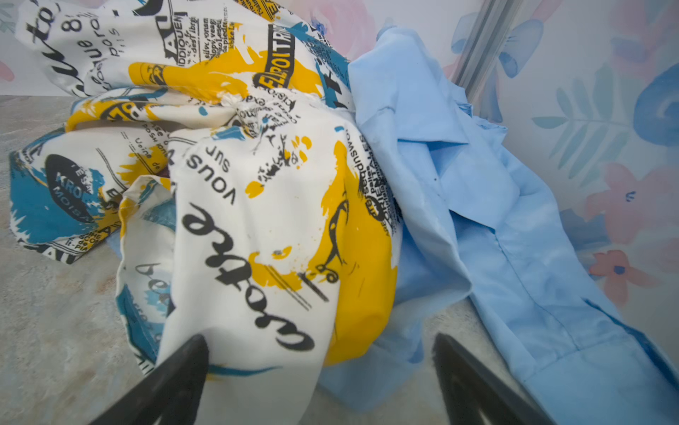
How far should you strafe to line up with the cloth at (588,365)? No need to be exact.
right by 17 centimetres
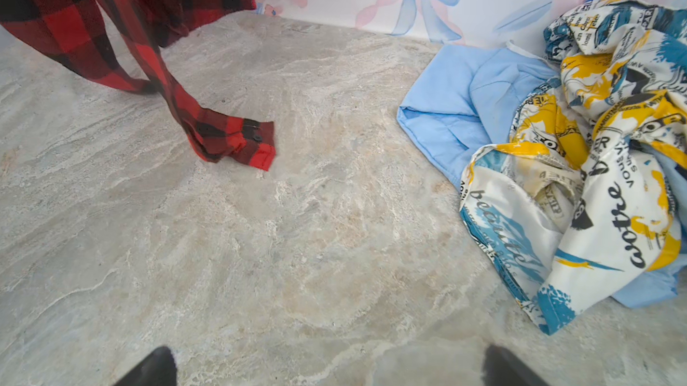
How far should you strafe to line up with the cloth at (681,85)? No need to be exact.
right by 31 centimetres
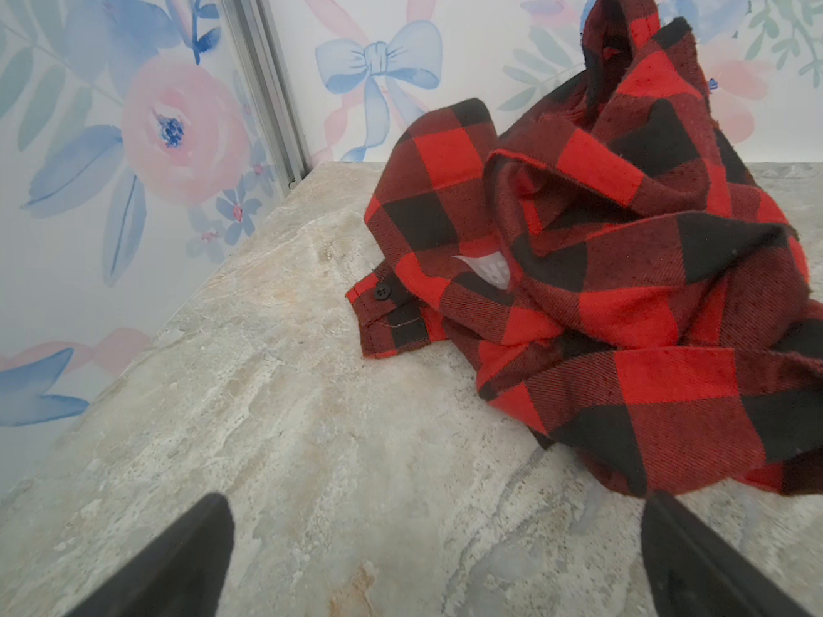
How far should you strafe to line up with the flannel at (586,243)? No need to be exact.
right by 7 centimetres
